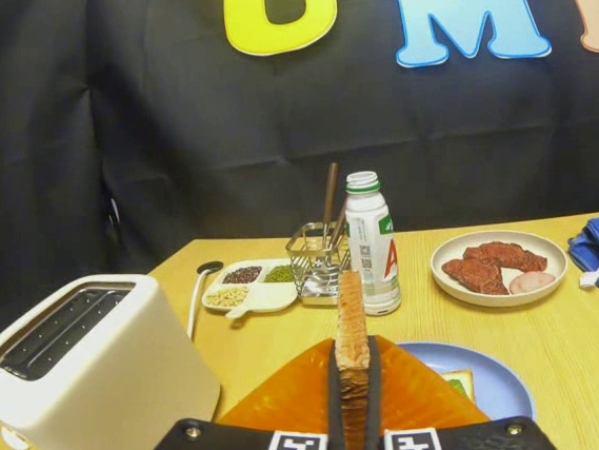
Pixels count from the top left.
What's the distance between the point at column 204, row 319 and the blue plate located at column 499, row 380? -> roughly 402 millimetres
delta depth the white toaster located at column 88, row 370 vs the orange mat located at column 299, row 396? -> roughly 65 millimetres
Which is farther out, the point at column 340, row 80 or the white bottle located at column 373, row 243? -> the point at column 340, row 80
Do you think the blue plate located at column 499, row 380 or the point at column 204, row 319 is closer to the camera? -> the blue plate located at column 499, row 380
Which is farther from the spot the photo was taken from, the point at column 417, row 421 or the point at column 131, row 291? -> the point at column 131, row 291
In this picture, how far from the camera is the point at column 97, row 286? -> roughly 287 millimetres
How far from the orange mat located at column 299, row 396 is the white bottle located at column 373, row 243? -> roughly 320 millimetres
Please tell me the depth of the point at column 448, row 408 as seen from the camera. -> roughly 79 millimetres
